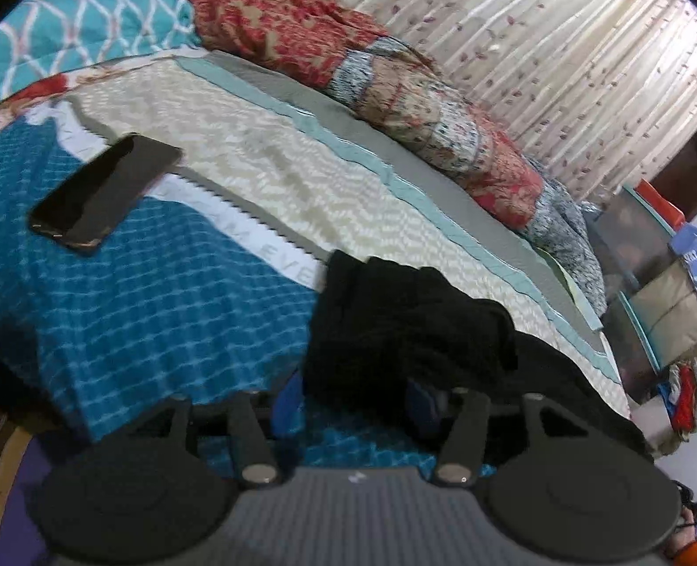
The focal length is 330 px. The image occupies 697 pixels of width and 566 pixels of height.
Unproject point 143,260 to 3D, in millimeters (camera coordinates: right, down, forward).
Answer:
(-141, -17, 196)

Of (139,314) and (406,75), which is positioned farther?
(406,75)

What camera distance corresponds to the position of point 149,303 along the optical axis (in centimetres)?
18.0

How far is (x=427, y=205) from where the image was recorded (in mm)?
589

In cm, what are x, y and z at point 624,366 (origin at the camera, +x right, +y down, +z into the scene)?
(99.5, 28.5, 85.5)

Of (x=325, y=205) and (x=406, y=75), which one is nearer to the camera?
(x=325, y=205)

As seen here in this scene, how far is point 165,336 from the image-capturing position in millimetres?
174

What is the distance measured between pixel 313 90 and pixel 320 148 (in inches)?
9.44

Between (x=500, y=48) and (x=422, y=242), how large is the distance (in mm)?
1241

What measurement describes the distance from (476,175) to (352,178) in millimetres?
464

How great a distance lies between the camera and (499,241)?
744 mm

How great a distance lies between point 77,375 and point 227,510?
15.5 cm

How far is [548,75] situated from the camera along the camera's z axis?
1075mm

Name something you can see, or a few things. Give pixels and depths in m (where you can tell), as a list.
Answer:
- patterned bedspread [171, 313]: 0.184 m
- dark phone [105, 194]: 0.205 m
- black pants [406, 331]
- rolled quilt [415, 102]: 0.697 m

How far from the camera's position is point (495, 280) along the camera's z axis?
0.56 metres

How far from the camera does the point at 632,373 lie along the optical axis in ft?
2.69

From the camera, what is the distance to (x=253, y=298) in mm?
225

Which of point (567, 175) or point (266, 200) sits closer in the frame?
point (266, 200)
